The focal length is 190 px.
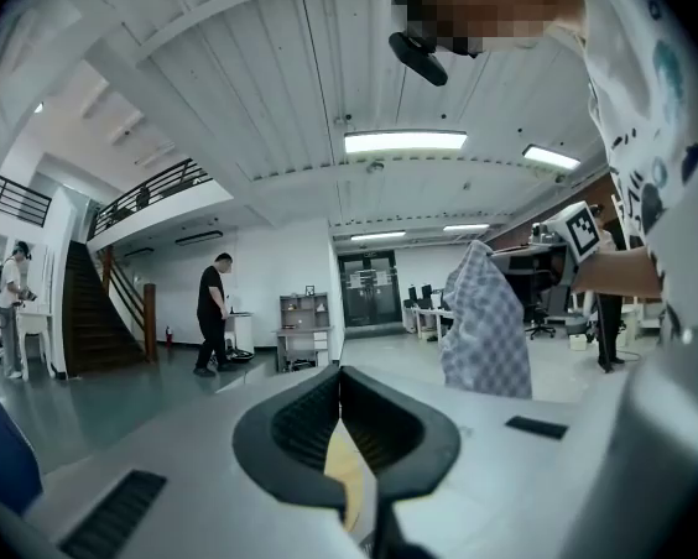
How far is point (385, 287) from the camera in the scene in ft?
17.662

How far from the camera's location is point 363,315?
5.319 metres

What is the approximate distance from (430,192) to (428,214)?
1.033m

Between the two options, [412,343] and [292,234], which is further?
[412,343]

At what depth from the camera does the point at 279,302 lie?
3.393 m

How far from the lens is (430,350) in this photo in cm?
359.8

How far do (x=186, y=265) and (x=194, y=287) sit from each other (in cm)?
61.4

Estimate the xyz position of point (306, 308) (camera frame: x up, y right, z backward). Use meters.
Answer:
(-0.542, -0.784, -3.363)

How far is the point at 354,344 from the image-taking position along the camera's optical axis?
4739 mm

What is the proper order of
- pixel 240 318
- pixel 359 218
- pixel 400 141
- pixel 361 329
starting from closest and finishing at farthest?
pixel 400 141, pixel 240 318, pixel 359 218, pixel 361 329

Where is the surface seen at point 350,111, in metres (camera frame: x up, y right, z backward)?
(1.671, 0.046, -1.475)

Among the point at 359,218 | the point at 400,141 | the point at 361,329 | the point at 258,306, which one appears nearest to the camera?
the point at 400,141

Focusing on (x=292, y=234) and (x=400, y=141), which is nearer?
(x=400, y=141)

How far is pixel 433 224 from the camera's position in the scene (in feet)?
14.194

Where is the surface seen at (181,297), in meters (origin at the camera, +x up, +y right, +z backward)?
(-0.446, -3.828, -3.344)

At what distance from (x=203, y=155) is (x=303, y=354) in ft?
10.724

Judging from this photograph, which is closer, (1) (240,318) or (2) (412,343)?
(1) (240,318)

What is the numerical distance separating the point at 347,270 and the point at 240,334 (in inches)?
132.01

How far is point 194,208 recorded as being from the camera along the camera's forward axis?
2245 mm

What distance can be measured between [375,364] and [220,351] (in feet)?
8.254

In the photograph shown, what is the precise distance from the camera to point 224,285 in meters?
3.402

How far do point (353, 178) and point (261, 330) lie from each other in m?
3.111

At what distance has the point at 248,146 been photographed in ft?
5.507
